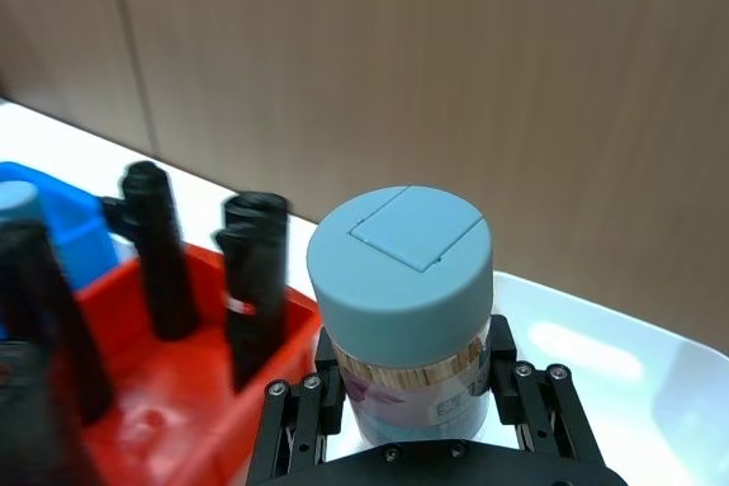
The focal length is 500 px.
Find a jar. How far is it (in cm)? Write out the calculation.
Position in the image: (401, 258)
Opposite edges: (324, 320), (491, 308)
Span in pixels = sqrt((491 - 324)^2 + (320 - 308)^2) = 167 px
Physical span: about 4.1 cm
Depth = focal length * physical span / span in pixels = 500 * 4.1 / 167 = 12.3 cm
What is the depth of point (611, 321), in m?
0.35
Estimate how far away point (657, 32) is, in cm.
33.8
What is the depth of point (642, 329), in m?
0.34
